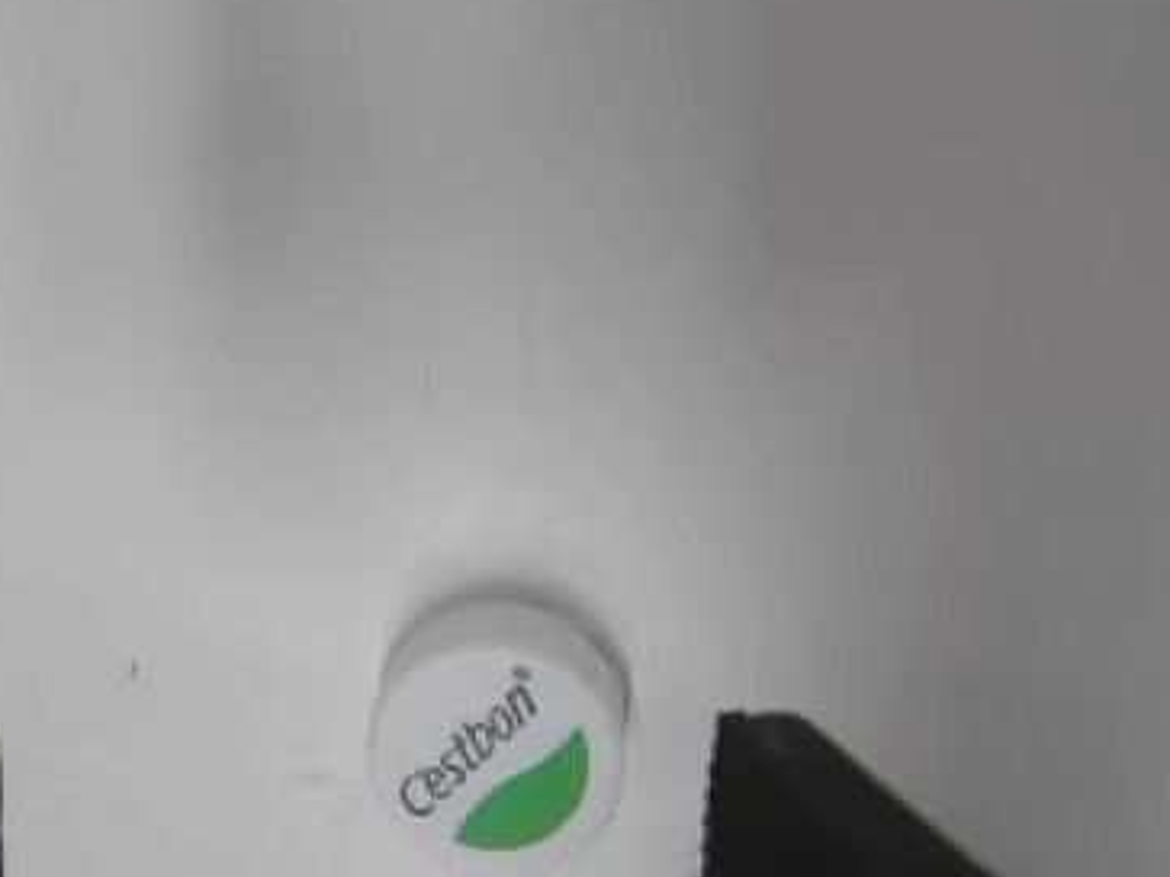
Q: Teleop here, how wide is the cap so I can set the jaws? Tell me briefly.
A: Maybe 30 millimetres.
